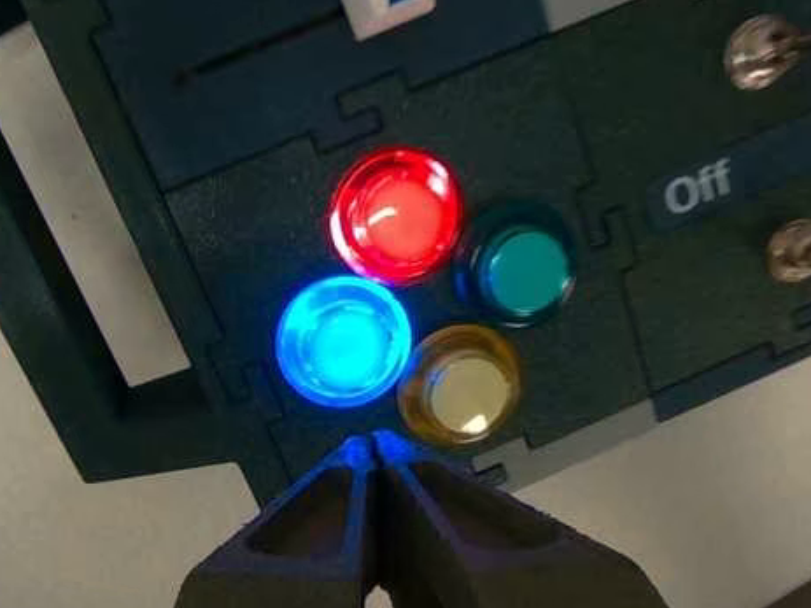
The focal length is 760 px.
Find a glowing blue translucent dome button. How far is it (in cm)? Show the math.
Location: (342, 328)
Edges: (275, 342), (410, 342)
Span in pixels = 410 − 275 = 135 px
Actual span ≈ 3.3 cm
Depth = focal length × actual span ÷ span in pixels = 760 × 3.3 ÷ 135 = 18.6 cm
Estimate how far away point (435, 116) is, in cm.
17.8
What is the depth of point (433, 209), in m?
0.177
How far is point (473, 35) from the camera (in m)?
0.175
